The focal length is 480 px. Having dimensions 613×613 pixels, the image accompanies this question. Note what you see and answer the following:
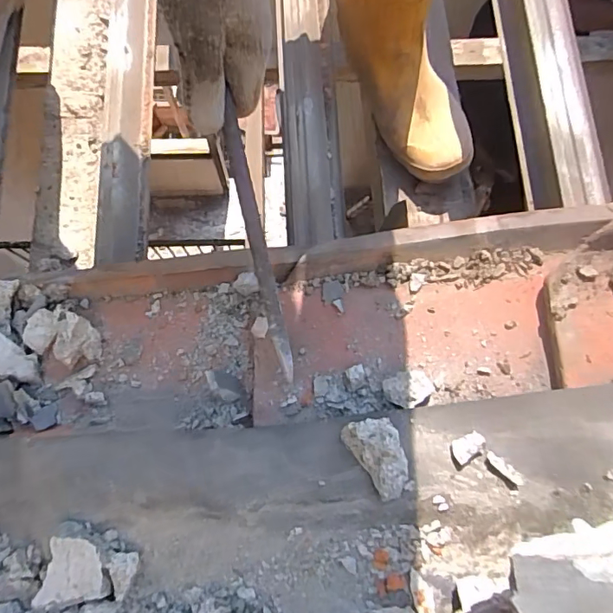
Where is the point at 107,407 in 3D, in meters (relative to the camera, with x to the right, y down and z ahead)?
(-0.172, 0.087, 0.419)

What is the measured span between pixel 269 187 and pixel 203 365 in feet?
2.374

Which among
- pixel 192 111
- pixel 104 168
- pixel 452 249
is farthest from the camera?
pixel 104 168

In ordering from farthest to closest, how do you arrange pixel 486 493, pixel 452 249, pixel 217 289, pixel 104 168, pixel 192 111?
pixel 104 168, pixel 217 289, pixel 452 249, pixel 192 111, pixel 486 493

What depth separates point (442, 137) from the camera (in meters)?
0.551

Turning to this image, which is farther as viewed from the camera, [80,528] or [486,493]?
[80,528]

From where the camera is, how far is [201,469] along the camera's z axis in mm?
335

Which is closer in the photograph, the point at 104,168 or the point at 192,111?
the point at 192,111

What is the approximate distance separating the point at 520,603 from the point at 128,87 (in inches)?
24.01

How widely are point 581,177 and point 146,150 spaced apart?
45.7 cm

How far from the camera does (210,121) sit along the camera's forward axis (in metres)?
0.327

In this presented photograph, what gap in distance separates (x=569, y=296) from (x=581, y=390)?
66 millimetres

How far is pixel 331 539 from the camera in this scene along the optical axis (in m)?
0.308

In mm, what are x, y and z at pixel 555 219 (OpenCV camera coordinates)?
(178, -62, 345)

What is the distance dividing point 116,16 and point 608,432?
0.662 m

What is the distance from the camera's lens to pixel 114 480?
0.345 metres

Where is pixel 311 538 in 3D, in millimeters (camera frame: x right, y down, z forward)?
(3, 149, 311)

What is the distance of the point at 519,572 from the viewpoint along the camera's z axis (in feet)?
0.651

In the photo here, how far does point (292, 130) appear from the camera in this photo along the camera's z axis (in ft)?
1.569

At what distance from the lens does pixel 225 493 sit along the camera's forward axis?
0.322m

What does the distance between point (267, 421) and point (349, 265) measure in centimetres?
13.6

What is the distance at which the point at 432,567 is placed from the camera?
0.290 metres

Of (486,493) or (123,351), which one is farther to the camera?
(123,351)
